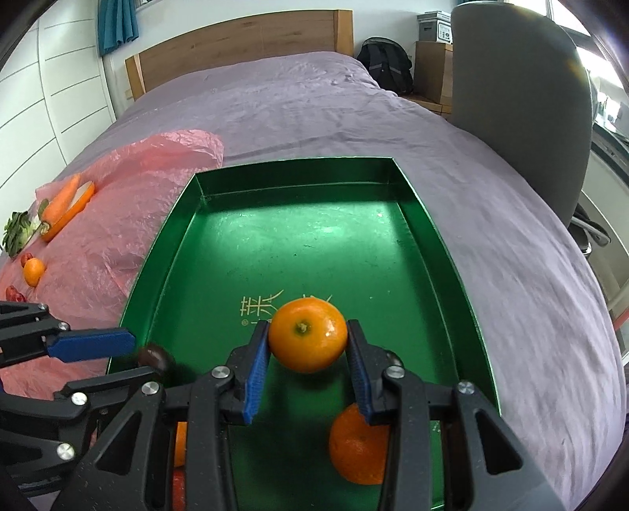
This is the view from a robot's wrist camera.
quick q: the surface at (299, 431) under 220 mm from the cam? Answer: Yes
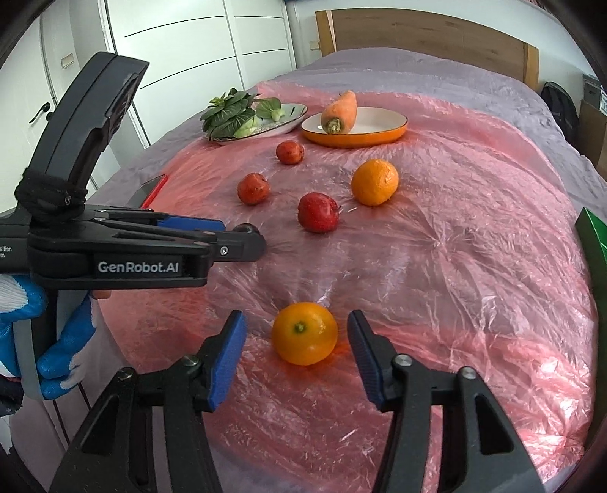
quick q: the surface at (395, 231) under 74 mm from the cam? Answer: No
